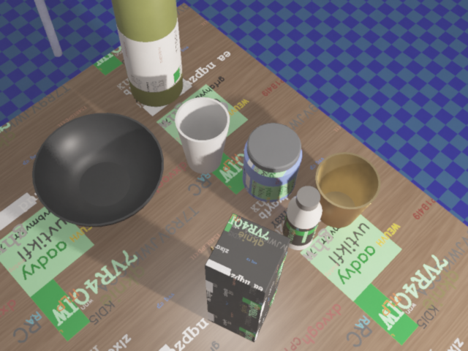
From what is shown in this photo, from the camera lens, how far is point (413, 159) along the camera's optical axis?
1.870 m

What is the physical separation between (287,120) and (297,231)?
232 millimetres

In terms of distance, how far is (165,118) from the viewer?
0.954 metres

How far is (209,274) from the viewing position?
2.064 feet

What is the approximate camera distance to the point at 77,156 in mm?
901

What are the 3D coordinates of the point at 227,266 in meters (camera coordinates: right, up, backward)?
(-0.006, -0.094, -0.610)

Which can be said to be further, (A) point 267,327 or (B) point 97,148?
(B) point 97,148

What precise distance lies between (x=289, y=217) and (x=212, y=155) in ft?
0.495

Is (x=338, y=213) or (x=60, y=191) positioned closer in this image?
(x=338, y=213)

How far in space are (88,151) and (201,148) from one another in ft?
0.645

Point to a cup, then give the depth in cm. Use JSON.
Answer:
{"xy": [346, 188], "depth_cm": 87.9}

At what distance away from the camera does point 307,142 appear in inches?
36.91

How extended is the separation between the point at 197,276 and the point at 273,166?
0.619 feet

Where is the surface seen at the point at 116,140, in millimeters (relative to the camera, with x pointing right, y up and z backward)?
(-181, 54, -909)

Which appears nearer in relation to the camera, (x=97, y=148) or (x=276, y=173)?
(x=276, y=173)

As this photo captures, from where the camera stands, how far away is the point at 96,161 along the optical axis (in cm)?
90.6

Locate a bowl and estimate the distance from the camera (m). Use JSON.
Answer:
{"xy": [98, 170], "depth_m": 0.900}

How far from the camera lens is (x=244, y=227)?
632 millimetres

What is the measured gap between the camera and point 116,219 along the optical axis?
803 millimetres
